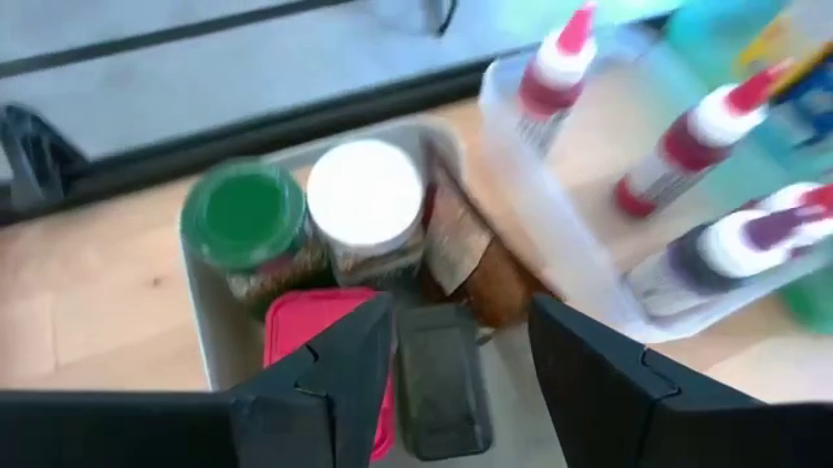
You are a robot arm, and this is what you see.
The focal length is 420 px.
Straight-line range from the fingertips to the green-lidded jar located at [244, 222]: 3.5 in.
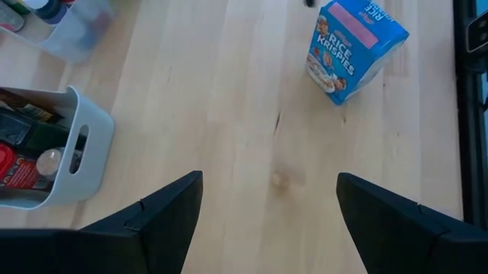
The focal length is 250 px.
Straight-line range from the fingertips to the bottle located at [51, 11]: 14.7 in.
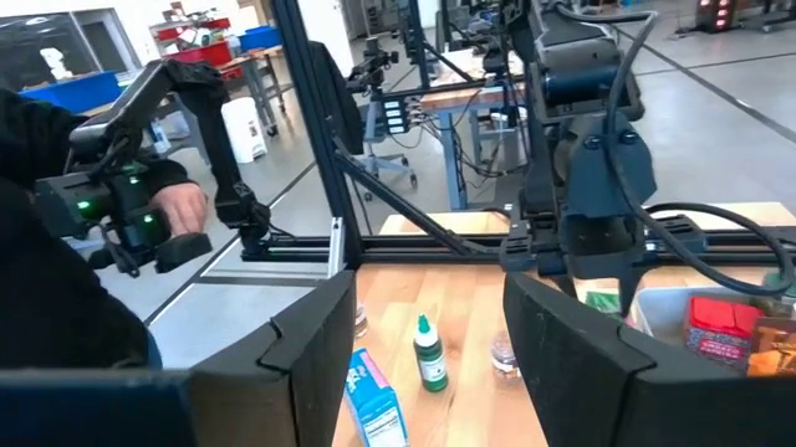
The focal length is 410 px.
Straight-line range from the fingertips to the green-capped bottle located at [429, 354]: 16.1 in.
